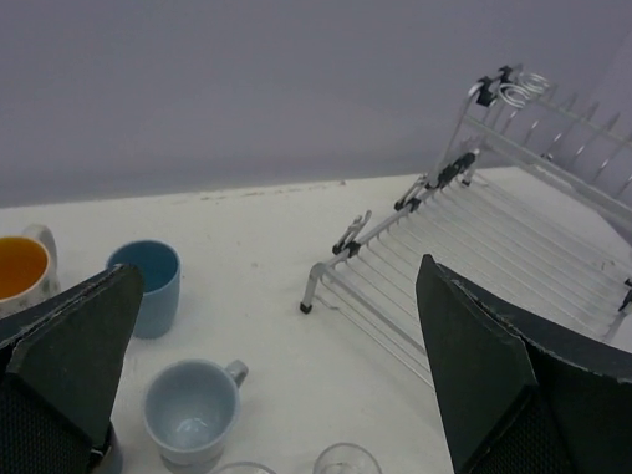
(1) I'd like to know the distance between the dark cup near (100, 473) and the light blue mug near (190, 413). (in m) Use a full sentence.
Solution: The direct distance between the dark cup near (100, 473) and the light blue mug near (190, 413) works out to 0.093 m.
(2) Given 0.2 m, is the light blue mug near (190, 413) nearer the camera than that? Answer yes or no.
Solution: no
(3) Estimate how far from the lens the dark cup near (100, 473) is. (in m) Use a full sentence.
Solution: In this image, the depth of the dark cup near (100, 473) is roughly 0.414 m.
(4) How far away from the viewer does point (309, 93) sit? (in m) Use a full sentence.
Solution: The distance between the lens and point (309, 93) is 0.737 m.
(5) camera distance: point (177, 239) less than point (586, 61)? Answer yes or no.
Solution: yes
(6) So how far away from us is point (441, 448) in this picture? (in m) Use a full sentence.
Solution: The distance between the lens and point (441, 448) is 0.537 m.
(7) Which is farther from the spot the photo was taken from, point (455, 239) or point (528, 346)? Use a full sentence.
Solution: Of point (455, 239) and point (528, 346), the camera is farther from point (455, 239).
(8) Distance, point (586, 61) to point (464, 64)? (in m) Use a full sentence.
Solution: The straight-line distance between point (586, 61) and point (464, 64) is 0.251 m.
